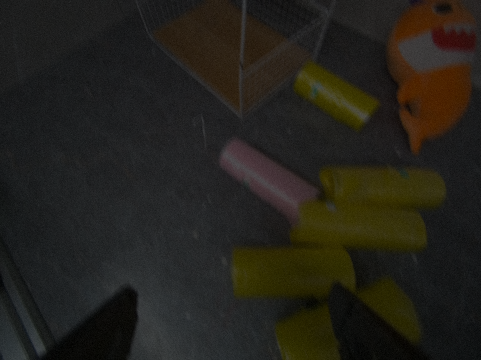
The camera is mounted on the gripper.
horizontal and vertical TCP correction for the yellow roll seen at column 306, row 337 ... Right 3 inches / down 5 inches
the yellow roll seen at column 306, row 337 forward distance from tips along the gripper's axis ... 2 inches
